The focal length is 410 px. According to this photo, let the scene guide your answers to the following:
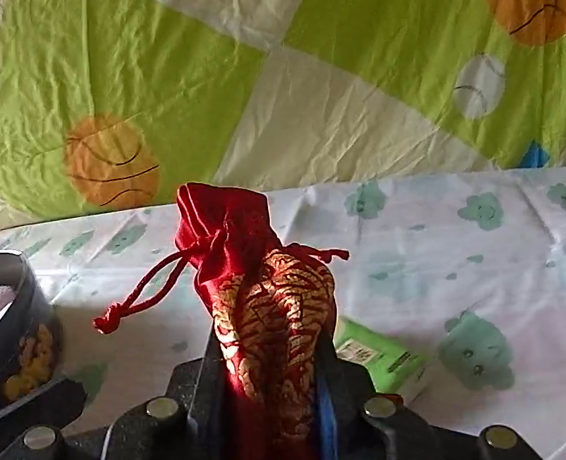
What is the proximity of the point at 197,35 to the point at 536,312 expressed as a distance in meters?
0.40

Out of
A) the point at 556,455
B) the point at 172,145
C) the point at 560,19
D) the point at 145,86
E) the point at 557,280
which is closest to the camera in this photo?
the point at 556,455

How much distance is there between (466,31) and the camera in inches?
13.70

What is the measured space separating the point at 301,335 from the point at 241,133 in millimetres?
385

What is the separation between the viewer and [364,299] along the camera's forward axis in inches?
11.02

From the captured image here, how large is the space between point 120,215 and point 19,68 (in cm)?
25.7

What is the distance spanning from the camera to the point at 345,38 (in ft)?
1.24

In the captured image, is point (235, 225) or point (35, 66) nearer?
point (235, 225)

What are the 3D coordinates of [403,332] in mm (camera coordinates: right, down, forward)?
(77, 65, 243)

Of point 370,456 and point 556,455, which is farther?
point 556,455

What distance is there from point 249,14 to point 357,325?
1.038 feet

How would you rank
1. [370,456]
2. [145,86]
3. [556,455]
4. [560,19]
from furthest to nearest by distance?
[145,86]
[560,19]
[556,455]
[370,456]

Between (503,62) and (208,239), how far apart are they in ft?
1.24

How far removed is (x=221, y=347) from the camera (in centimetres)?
9.8

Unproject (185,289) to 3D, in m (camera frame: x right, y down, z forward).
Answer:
(-0.085, 0.052, 0.343)

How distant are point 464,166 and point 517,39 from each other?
0.16 metres

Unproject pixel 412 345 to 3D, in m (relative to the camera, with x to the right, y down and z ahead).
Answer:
(0.080, 0.070, 0.231)

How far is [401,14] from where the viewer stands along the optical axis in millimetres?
357

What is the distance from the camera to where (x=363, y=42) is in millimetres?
380

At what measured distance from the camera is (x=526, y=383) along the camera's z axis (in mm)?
181

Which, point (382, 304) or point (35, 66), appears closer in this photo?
point (382, 304)

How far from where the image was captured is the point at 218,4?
36.4 centimetres

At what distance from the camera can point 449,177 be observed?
1.355 ft
